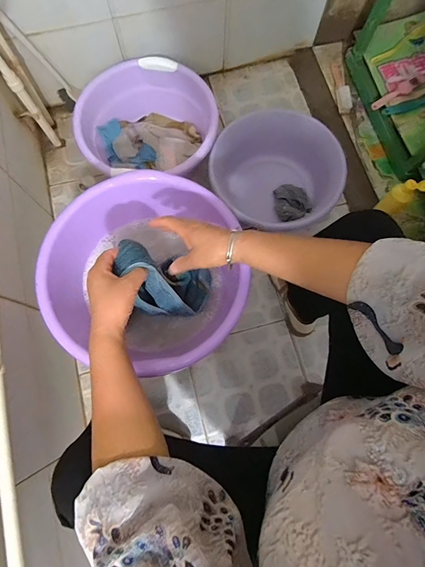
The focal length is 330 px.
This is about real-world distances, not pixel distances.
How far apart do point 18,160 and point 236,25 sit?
753 millimetres

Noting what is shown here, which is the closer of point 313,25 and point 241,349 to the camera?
point 241,349

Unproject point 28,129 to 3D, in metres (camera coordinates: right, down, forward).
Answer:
(-0.543, -0.455, 0.960)

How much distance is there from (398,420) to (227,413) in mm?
619

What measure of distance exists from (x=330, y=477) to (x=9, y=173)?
2.905 ft

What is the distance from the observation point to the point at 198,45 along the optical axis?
1.007 m

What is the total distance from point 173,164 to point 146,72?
0.272 m

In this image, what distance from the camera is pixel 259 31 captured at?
40.55 inches

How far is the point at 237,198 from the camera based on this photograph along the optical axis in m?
1.081

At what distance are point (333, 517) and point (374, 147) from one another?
1054 millimetres

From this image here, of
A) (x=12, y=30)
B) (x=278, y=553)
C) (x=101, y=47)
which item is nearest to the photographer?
(x=278, y=553)

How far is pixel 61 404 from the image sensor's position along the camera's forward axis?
0.697 m

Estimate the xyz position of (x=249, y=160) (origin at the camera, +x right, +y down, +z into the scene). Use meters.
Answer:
(0.117, -0.385, 1.020)

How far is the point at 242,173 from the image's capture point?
1044mm

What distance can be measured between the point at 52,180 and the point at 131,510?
98.1cm

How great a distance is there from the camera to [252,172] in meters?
1.040

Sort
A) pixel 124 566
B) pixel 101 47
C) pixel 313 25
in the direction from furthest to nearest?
pixel 313 25 → pixel 101 47 → pixel 124 566

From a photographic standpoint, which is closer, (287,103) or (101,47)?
(101,47)

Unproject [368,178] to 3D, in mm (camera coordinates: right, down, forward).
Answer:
(480, -323, 1001)

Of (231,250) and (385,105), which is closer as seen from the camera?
(231,250)

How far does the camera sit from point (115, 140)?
1003mm

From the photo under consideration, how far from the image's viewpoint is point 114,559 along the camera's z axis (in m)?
0.288

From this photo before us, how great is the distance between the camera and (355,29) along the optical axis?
1.076 meters
